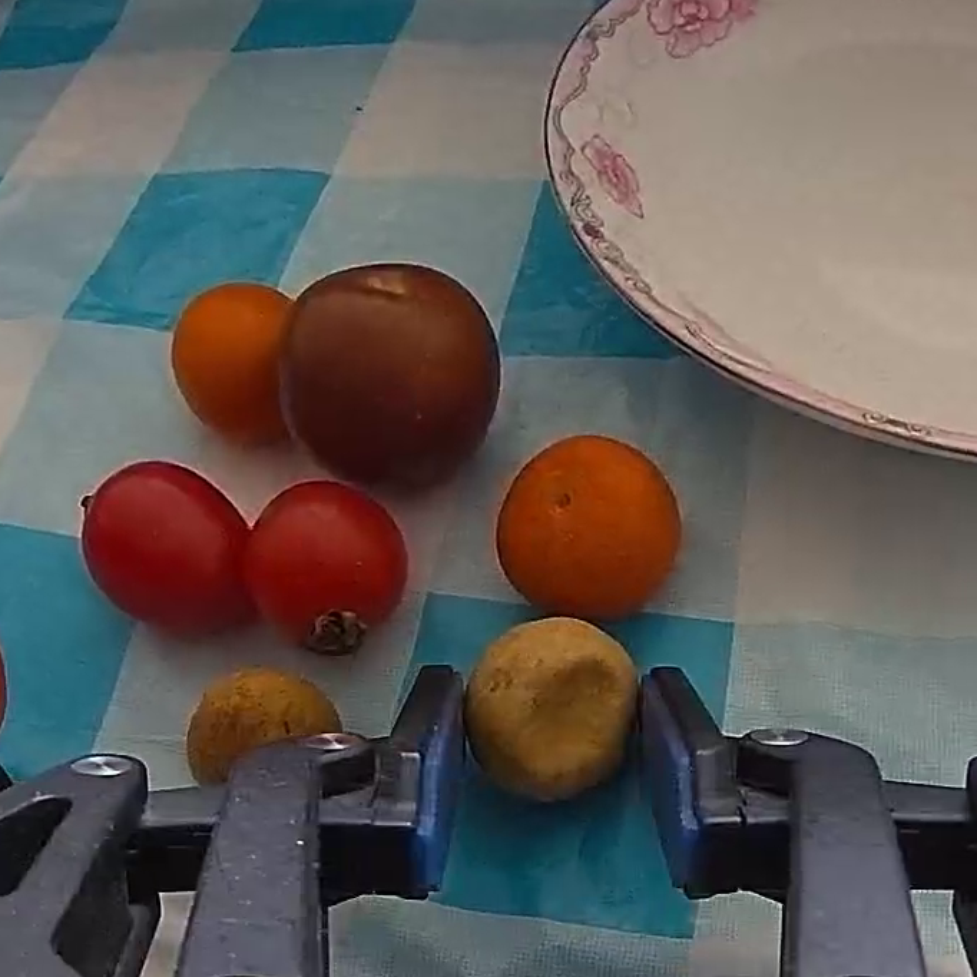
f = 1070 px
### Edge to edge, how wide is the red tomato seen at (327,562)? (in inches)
1.1 inches

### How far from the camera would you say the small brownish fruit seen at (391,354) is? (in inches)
Approximately 7.2 inches.

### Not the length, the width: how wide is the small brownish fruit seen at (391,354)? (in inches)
1.6 inches wide.

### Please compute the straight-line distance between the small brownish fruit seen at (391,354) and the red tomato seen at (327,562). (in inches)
About 1.5 inches.

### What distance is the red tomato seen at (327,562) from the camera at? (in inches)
Looks like 6.8 inches.

